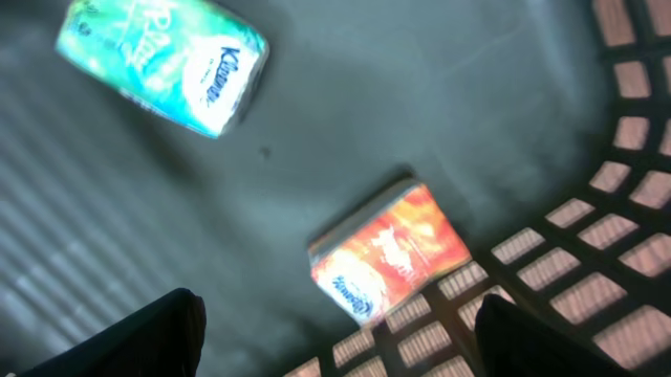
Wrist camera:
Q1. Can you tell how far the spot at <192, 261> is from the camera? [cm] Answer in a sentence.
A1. Looking through the camera, the spot at <192, 261> is about 20 centimetres away.

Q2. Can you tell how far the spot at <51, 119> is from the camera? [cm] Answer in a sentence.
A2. Looking through the camera, the spot at <51, 119> is about 17 centimetres away.

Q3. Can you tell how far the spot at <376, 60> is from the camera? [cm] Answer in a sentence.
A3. Looking through the camera, the spot at <376, 60> is about 18 centimetres away.

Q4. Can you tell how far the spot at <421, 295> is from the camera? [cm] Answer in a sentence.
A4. Looking through the camera, the spot at <421, 295> is about 19 centimetres away.

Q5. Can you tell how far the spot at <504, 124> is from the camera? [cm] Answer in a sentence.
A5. Looking through the camera, the spot at <504, 124> is about 19 centimetres away.

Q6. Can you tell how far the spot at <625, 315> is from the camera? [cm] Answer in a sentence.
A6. Looking through the camera, the spot at <625, 315> is about 13 centimetres away.

